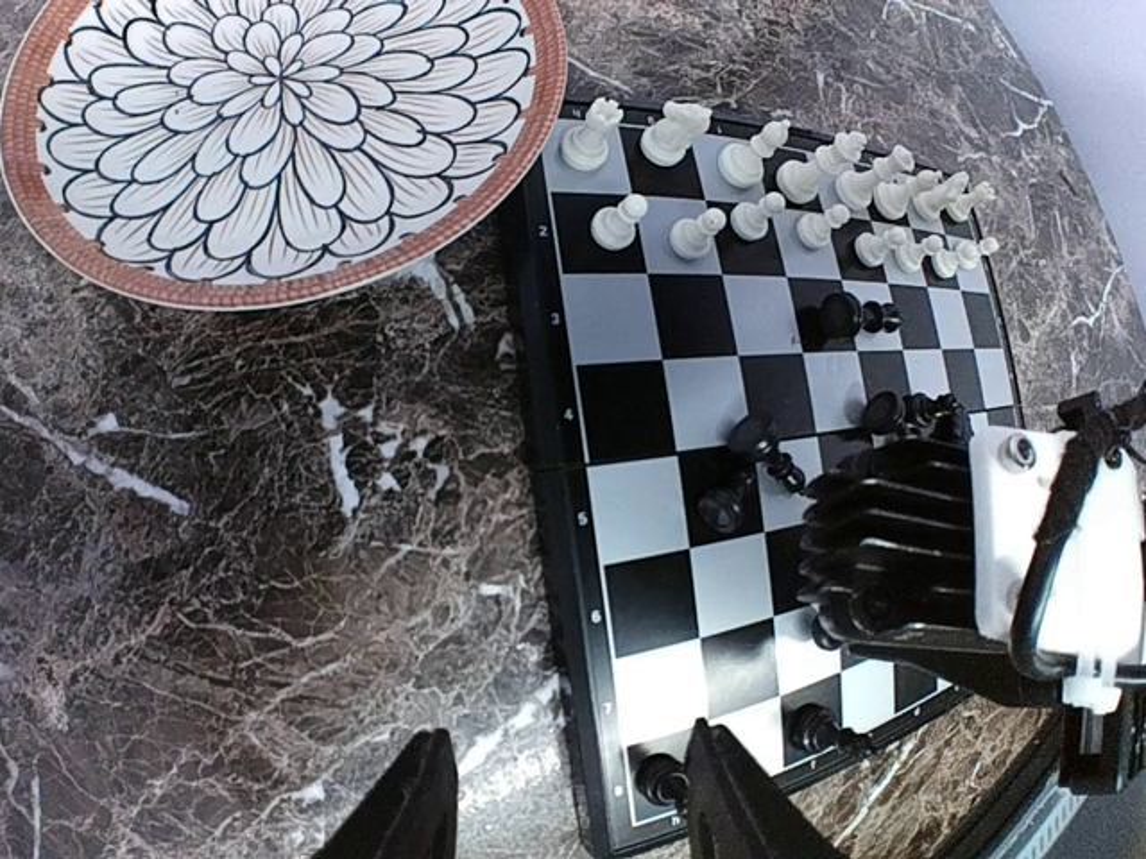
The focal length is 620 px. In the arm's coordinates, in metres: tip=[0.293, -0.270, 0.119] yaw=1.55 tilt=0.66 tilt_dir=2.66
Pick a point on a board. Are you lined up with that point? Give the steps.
Board: pixel (654, 349)
Spot straight below the gripper: (464, 648)
Error right in the picture ≈ 0.062 m
Error up in the picture ≈ 0.099 m
Picture right, in the arm's axes = (cos(yaw), sin(yaw)) = (cos(1.55), sin(1.55)) = (0.021, 1.000)
Picture up, in the arm's axes = (-sin(yaw), cos(yaw)) = (-1.000, 0.021)
Move = error right × picture right + error up × picture up = 0.062 × (0.021, 1.000) + 0.099 × (-1.000, 0.021) = (-0.098, 0.064) m
Goal = tip + move = (0.293, -0.270) + (-0.098, 0.064) = (0.195, -0.206) m
Distance to move = √((-0.098)² + 0.064²) = 0.117 m
Lined up (within 0.02 m)? 0.117 ≥ 0.02, so no
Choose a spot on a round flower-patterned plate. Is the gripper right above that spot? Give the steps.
Round flower-patterned plate: pixel (212, 153)
Spot straight below the gripper: (464, 648)
Error right in the picture ≈ -0.096 m
Error up in the picture ≈ 0.165 m
Picture right, in the arm's axes = (cos(yaw), sin(yaw)) = (cos(1.55), sin(1.55)) = (0.021, 1.000)
Picture up, in the arm's axes = (-sin(yaw), cos(yaw)) = (-1.000, 0.021)
Move = error right × picture right + error up × picture up = -0.096 × (0.021, 1.000) + 0.165 × (-1.000, 0.021) = (-0.167, -0.093) m
Goal = tip + move = (0.293, -0.270) + (-0.167, -0.093) = (0.126, -0.363) m
Distance to move = √((-0.167)² + (-0.093)²) = 0.191 m
Lined up (within 0.02 m)? 0.191 ≥ 0.02, so no
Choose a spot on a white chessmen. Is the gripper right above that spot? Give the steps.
White chessmen: pixel (667, 142)
Spot straight below the gripper: (464, 648)
Error right in the picture ≈ 0.066 m
Error up in the picture ≈ 0.178 m
Picture right, in the arm's axes = (cos(yaw), sin(yaw)) = (cos(1.55), sin(1.55)) = (0.021, 1.000)
Picture up, in the arm's axes = (-sin(yaw), cos(yaw)) = (-1.000, 0.021)
Move = error right × picture right + error up × picture up = 0.066 × (0.021, 1.000) + 0.178 × (-1.000, 0.021) = (-0.177, 0.070) m
Goal = tip + move = (0.293, -0.270) + (-0.177, 0.070) = (0.116, -0.200) m
Distance to move = √((-0.177)² + 0.070²) = 0.190 m
Lined up (within 0.02 m)? 0.190 ≥ 0.02, so no
